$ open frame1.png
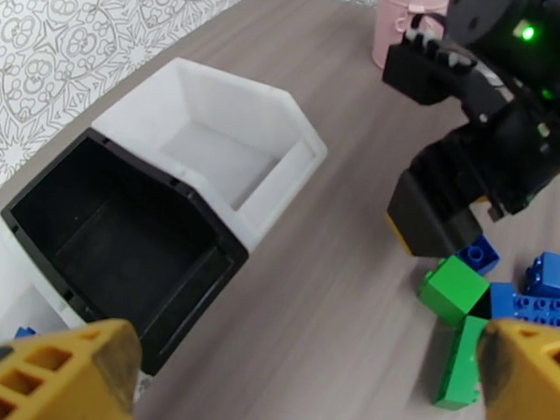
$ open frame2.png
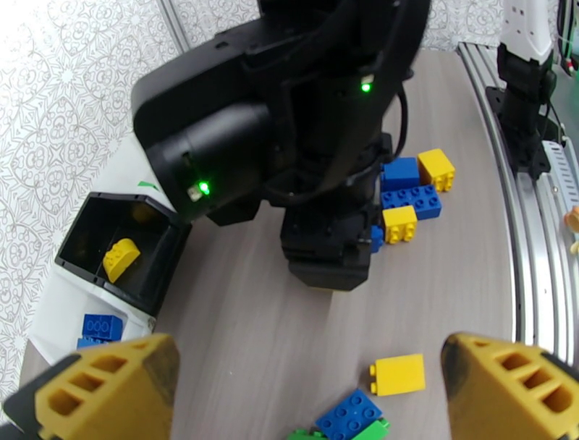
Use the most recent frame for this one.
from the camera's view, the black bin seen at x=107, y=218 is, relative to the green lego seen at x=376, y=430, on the left.
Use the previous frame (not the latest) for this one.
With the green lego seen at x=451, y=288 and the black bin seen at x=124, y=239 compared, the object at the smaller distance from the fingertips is the green lego.
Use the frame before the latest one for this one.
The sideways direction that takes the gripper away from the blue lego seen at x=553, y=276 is left.
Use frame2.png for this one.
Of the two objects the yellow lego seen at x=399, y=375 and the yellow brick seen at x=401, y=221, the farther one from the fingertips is the yellow brick.
